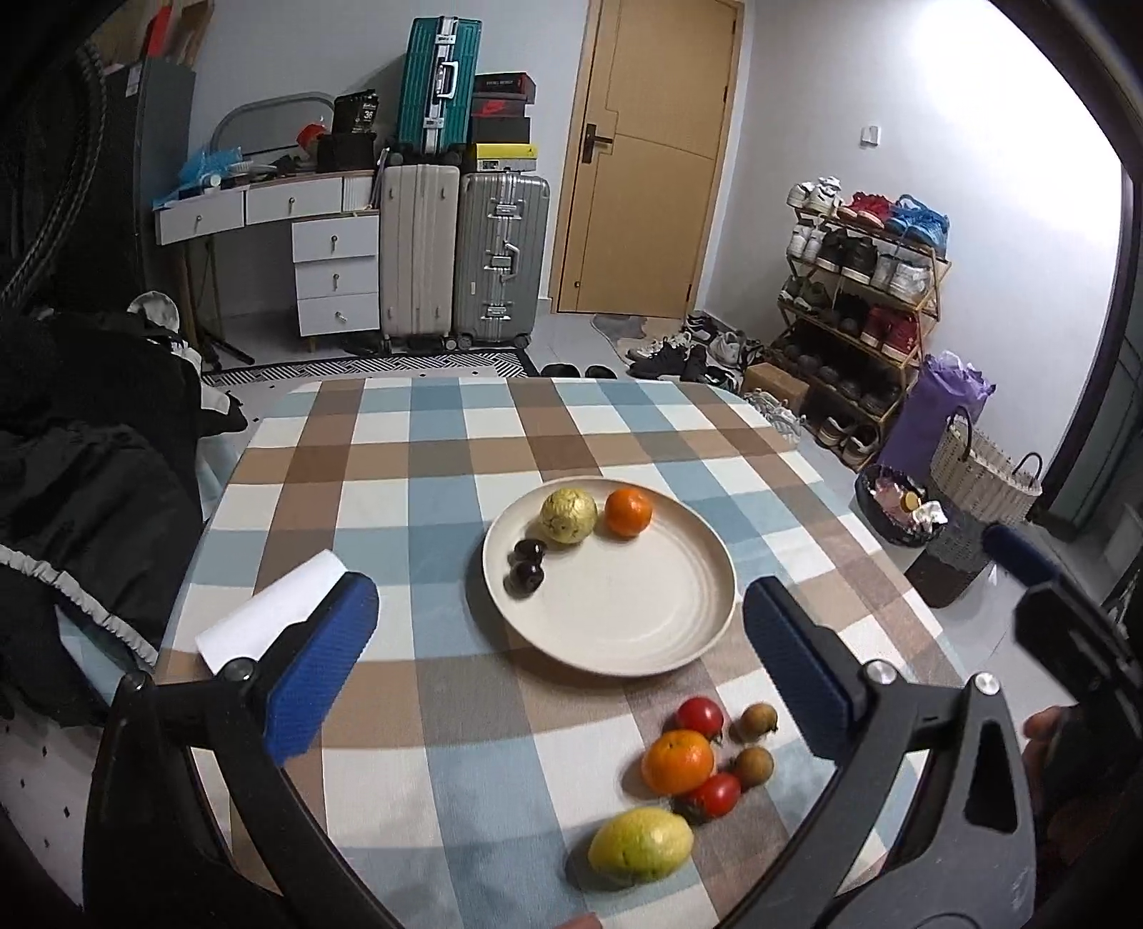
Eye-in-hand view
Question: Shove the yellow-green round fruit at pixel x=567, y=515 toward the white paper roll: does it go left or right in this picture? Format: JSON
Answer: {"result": "left"}

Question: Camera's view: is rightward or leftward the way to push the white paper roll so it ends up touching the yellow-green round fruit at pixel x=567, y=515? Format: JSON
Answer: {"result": "rightward"}

